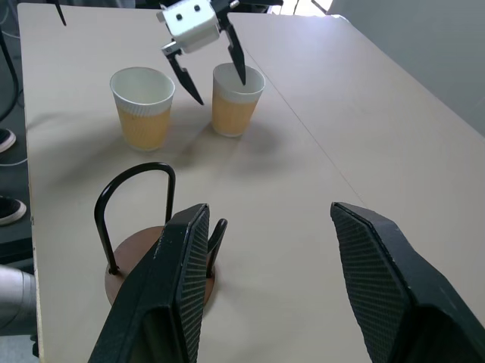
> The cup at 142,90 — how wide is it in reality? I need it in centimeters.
Roughly 6.5 cm.
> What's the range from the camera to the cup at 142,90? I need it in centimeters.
Looks like 36.8 cm.
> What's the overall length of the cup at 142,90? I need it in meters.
0.100 m.
